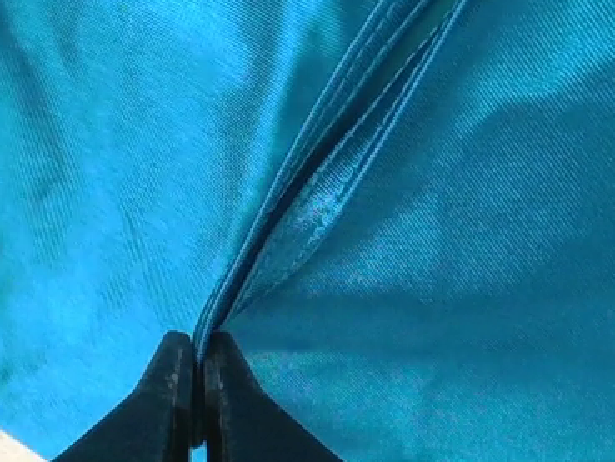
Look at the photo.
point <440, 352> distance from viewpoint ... 16.3 centimeters
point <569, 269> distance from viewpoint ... 14.8 centimeters
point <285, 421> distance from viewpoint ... 9.5 centimeters
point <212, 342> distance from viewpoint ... 13.2 centimeters
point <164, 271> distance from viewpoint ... 18.0 centimeters
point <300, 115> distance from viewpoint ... 15.5 centimeters
